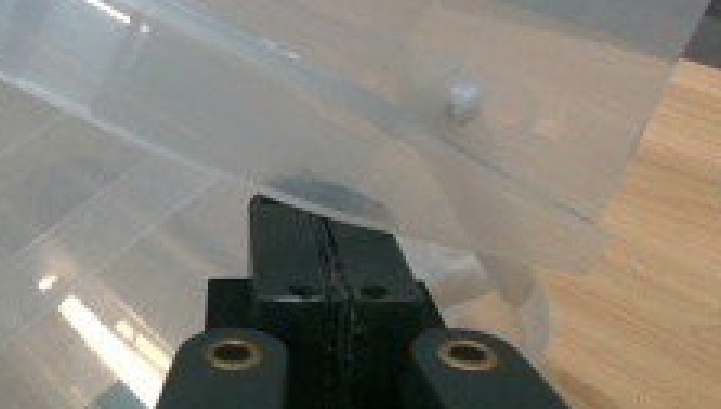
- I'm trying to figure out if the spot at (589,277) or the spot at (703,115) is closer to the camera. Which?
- The nearer one is the spot at (589,277).
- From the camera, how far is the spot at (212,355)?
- That's 7.2 centimeters.
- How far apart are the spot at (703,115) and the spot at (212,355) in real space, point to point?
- They're about 40.6 centimeters apart.
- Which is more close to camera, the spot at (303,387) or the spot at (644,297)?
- The spot at (303,387) is in front.
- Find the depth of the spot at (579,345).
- Close to 31.7 centimeters.
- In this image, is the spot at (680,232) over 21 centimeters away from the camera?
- yes
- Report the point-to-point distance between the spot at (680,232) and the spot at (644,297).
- About 4.6 centimeters apart.
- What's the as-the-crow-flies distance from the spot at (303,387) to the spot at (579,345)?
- Straight line: 25.6 centimeters.
